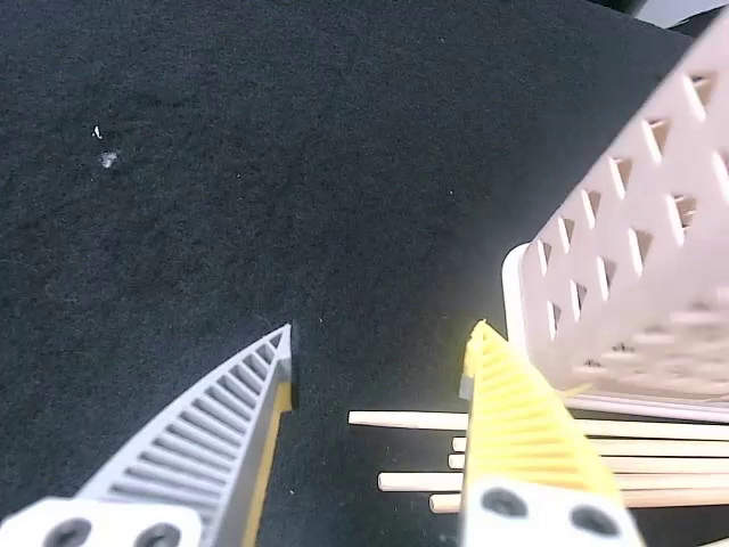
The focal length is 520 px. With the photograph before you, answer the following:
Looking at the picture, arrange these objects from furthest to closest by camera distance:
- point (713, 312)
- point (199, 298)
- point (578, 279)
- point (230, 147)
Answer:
point (230, 147), point (199, 298), point (578, 279), point (713, 312)

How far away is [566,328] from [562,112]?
0.564 ft

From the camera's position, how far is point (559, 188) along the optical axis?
265 millimetres

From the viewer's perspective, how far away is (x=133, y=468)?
83mm

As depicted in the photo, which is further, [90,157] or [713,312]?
[90,157]

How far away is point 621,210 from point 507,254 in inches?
3.47

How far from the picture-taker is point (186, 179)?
0.232 m

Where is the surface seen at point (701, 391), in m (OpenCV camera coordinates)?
(0.125, 0.045, 0.186)

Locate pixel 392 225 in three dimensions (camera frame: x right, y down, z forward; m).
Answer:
(0.019, -0.019, 0.236)

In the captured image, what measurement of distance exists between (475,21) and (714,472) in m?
0.282

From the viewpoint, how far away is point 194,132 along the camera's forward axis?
0.248 meters

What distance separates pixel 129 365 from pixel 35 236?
0.069m

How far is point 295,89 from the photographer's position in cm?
27.5

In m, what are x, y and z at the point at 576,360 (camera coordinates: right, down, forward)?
(0.073, 0.031, 0.170)

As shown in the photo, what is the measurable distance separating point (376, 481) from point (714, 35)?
159 mm

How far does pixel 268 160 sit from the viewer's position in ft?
0.806

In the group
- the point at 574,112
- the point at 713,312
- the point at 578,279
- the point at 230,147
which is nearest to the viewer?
the point at 713,312

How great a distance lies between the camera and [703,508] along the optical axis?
18.6 cm

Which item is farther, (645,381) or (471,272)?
(471,272)

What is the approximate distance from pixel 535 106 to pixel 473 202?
0.090 meters

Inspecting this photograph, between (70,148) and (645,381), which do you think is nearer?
(645,381)

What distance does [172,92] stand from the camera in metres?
0.259

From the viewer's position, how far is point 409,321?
0.211m
